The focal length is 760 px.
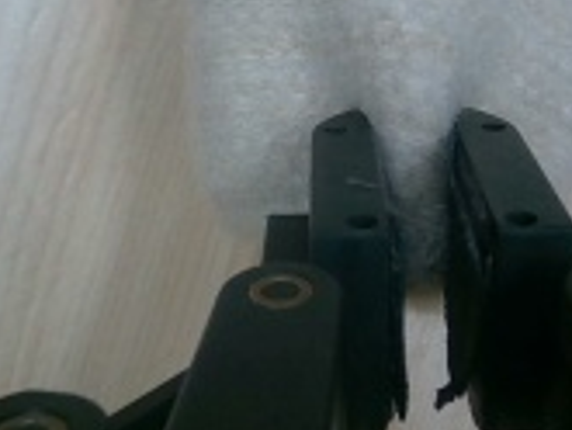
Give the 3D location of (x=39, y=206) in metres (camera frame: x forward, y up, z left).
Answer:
(0.147, 0.002, 0.046)

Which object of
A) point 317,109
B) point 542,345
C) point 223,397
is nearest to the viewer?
point 223,397

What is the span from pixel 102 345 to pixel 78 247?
19 mm

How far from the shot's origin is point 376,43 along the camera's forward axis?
0.385ft

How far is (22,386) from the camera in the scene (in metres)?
0.15

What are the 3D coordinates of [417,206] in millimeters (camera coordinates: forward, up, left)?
(115, 1, -20)

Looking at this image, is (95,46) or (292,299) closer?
(292,299)

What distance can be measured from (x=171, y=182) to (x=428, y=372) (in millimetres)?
64

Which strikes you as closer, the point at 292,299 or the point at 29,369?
the point at 292,299

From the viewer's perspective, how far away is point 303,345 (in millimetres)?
69

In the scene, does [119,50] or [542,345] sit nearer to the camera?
[542,345]

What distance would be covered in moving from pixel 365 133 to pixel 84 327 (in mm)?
70

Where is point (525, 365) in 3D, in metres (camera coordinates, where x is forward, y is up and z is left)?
(0.084, -0.017, -0.027)

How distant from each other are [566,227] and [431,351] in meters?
0.07

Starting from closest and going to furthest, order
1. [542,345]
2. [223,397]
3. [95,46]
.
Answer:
1. [223,397]
2. [542,345]
3. [95,46]

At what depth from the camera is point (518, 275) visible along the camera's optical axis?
0.267ft

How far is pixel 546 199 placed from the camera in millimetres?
87

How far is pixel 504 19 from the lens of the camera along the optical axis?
0.13 meters

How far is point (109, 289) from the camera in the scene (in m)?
0.15

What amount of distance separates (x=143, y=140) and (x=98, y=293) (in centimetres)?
3.0

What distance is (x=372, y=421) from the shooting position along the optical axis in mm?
86

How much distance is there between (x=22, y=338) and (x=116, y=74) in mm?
53

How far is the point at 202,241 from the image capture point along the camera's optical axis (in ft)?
0.49
